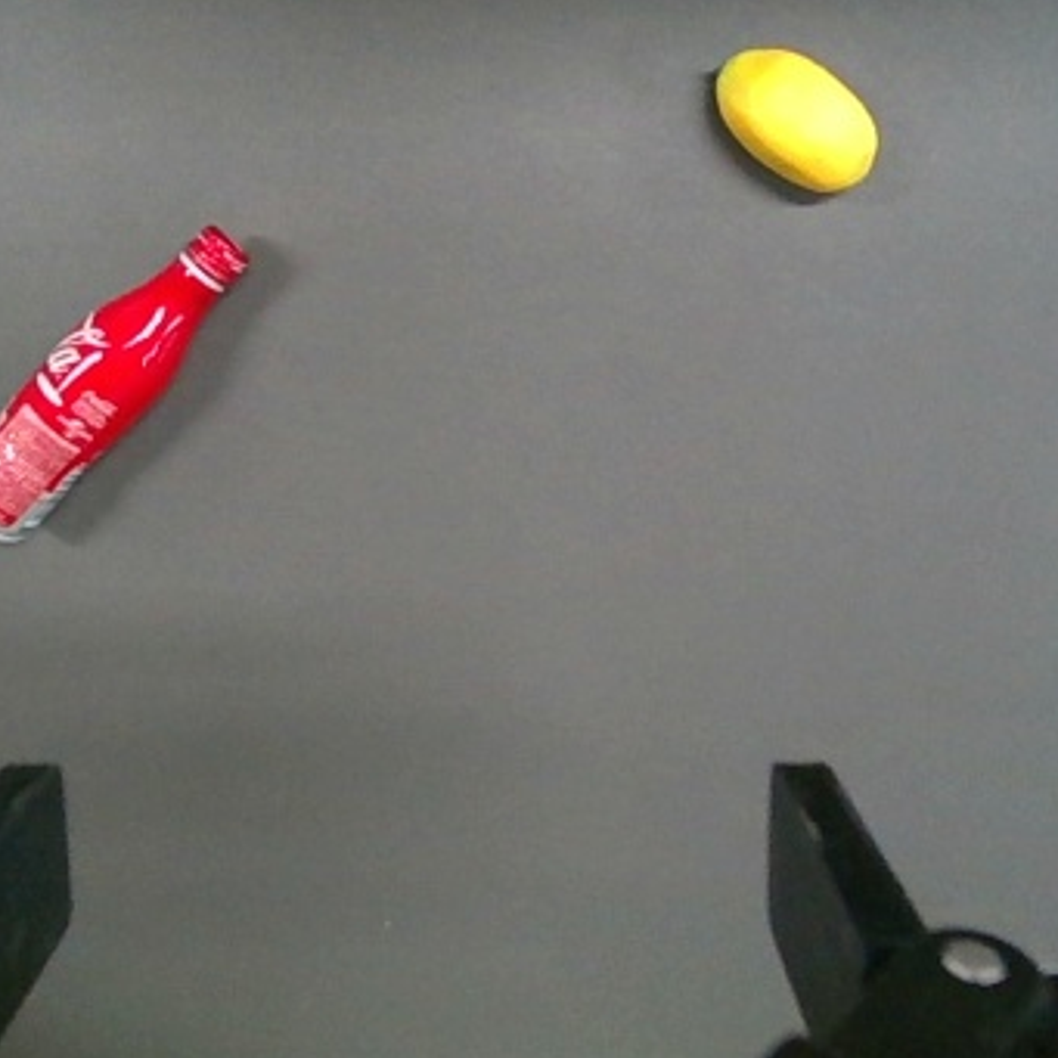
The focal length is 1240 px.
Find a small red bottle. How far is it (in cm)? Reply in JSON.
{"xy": [88, 392], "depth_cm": 54.7}
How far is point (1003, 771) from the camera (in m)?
0.62
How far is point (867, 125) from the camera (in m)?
0.55
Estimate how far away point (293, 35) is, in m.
0.58
